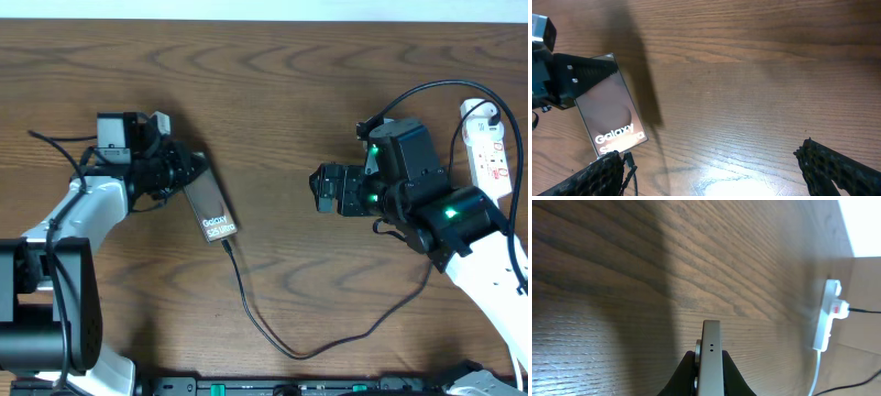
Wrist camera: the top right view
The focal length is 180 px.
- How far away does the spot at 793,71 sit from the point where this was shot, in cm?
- about 25.8 cm
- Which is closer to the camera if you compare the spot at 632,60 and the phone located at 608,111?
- the phone located at 608,111
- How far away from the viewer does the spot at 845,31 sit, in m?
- about 0.239 m
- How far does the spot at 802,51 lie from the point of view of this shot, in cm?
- about 25.6 cm
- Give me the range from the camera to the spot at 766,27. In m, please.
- about 0.277 m
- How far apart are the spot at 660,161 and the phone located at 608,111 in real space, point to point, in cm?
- about 13.0 cm
